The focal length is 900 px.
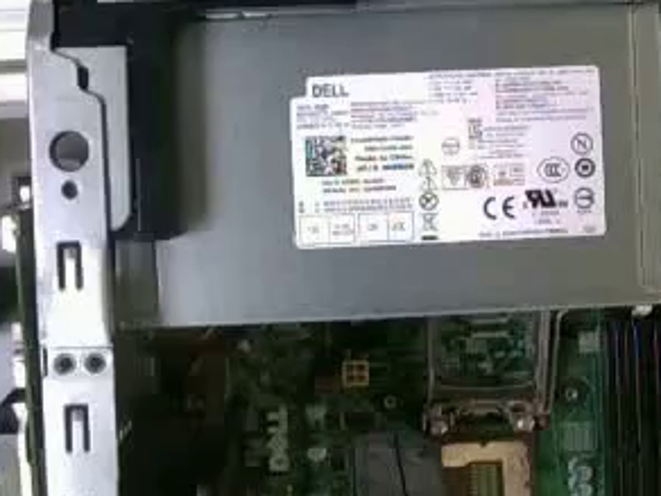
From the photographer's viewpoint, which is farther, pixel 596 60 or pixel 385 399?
pixel 385 399

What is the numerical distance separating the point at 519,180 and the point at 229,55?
78 millimetres

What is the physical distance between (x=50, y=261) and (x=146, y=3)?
65mm

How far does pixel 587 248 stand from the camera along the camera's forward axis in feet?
0.735

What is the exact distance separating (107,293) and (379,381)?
18.2cm

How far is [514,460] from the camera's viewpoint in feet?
1.226

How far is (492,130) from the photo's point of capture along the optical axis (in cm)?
22.2

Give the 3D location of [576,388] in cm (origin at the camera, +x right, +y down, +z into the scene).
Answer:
(10.1, 5.7, 37.2)

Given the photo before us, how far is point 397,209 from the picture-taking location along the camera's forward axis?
223 millimetres

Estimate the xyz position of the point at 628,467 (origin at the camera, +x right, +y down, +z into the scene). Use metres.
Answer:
(0.121, 0.089, 0.370)

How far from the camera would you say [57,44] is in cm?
20.6

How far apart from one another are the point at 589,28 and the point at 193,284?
0.118 meters

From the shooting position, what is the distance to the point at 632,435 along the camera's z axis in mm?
369

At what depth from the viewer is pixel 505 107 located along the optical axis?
22.1cm

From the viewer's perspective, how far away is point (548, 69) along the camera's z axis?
0.220m

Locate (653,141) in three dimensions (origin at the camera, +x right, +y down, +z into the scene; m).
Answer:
(0.081, -0.027, 0.222)

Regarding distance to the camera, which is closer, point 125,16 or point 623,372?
point 125,16

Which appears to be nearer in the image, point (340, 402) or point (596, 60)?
point (596, 60)

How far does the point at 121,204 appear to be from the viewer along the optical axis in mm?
209

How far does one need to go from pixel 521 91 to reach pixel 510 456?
7.81 inches

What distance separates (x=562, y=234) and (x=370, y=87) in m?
0.060
